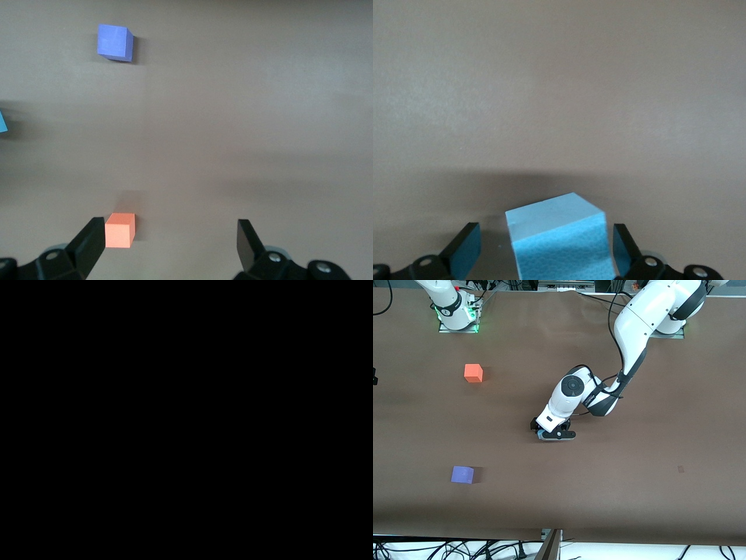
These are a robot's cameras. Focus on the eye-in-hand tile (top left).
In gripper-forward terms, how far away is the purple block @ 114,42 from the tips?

33.6cm

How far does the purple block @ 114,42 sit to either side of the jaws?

13.9cm left

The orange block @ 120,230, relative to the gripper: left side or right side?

Left

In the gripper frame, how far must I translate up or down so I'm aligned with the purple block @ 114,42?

22.8cm up

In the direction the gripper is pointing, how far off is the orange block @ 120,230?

36.5cm

